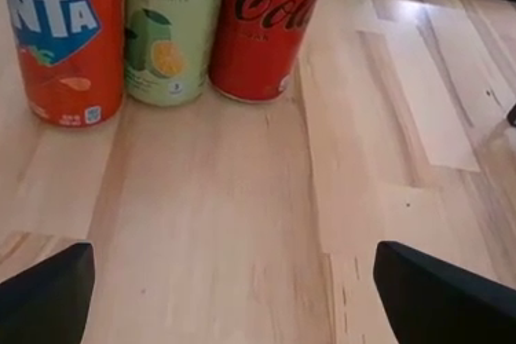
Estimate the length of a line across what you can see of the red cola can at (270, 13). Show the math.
Actual size ≈ 5.9 cm
Opposite edges: (222, 6), (309, 20)
Apparent size = sqrt((309 - 222)^2 + (20 - 6)^2) = 88 px
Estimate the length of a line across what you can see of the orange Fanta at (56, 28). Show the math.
Actual size ≈ 6.0 cm
Opposite edges: (14, 28), (123, 28)
Apparent size = 123 - 14 = 109 px
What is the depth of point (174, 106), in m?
0.34
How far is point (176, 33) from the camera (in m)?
0.28
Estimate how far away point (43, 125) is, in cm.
30.4
